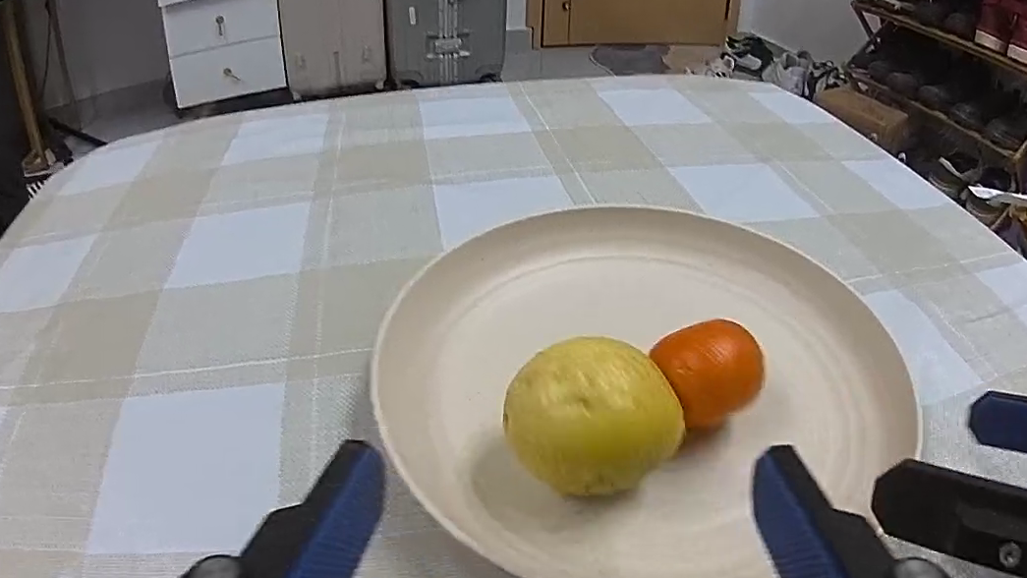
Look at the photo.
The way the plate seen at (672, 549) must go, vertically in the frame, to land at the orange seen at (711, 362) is up.
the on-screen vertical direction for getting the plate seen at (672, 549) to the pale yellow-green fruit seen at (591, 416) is up
